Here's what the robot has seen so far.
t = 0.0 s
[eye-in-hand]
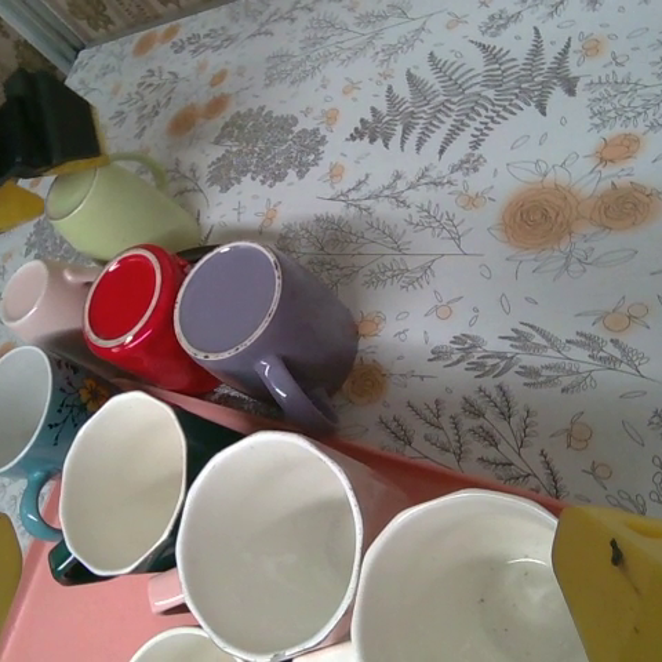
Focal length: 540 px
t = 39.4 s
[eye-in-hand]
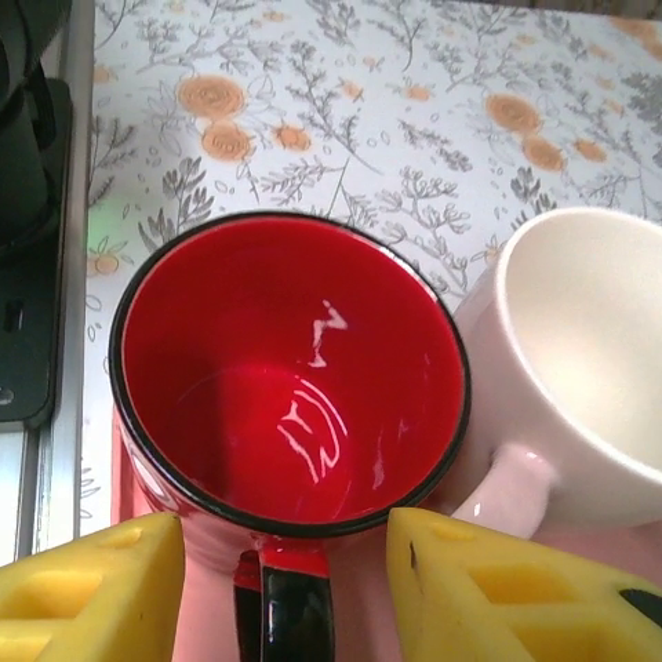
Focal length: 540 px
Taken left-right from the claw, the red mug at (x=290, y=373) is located 0.3 centimeters right.
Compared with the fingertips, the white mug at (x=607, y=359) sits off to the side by 9.7 centimeters right.
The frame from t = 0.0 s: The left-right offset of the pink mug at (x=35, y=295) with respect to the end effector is 16.9 centimeters left.
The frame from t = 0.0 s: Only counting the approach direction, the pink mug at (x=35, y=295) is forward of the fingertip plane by 27.9 centimeters.
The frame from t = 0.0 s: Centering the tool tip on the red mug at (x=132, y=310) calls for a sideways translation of 9.3 centimeters left.
